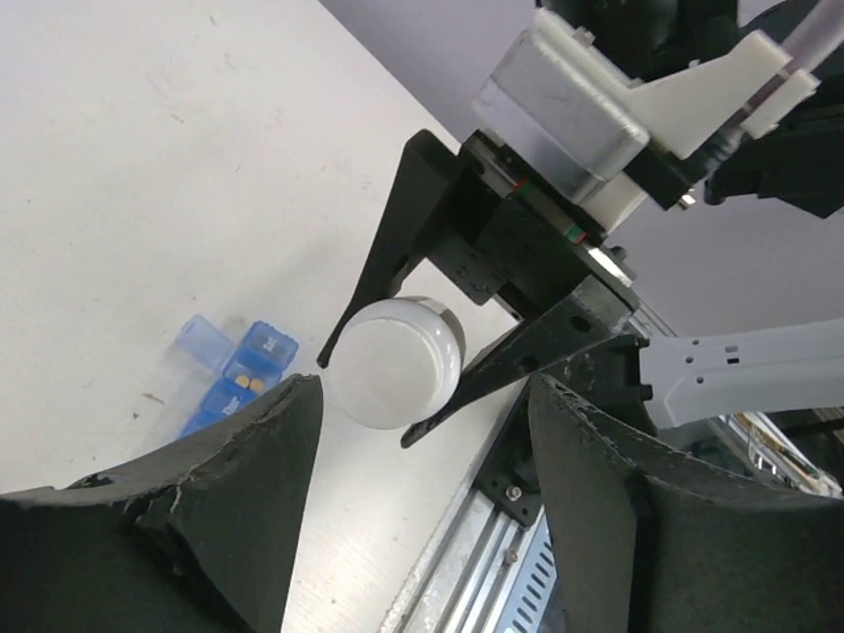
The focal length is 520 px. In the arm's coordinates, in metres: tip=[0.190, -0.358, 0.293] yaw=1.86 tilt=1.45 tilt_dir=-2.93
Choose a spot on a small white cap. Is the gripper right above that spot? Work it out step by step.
Small white cap: pixel (397, 363)
Where the gripper would land: (221, 526)
Offset right in the image: about 0.006 m
Offset up in the image: about 0.019 m
Image right, in the arm's axes = (cos(yaw), sin(yaw)) = (cos(1.86), sin(1.86)) = (-0.285, 0.958)
Image up, in the arm's axes = (-sin(yaw), cos(yaw)) = (-0.958, -0.285)
Move = offset right * image right + offset up * image up = 0.006 * (-0.285, 0.958) + 0.019 * (-0.958, -0.285) = (-0.020, 0.000) m
New position = tip + move = (0.190, -0.358) + (-0.020, 0.000) = (0.170, -0.358) m
Distance to move = sqrt((-0.020)^2 + 0.000^2) = 0.02000 m
Lined up (within 0.02 m)? 0.02000 >= 0.02, so no
